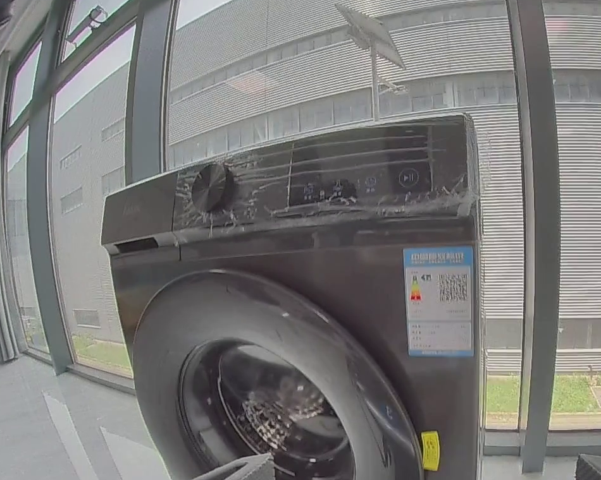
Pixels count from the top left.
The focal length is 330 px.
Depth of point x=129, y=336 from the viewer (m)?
Roughly 0.565 metres from the viewpoint.
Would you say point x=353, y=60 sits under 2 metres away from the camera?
Yes.
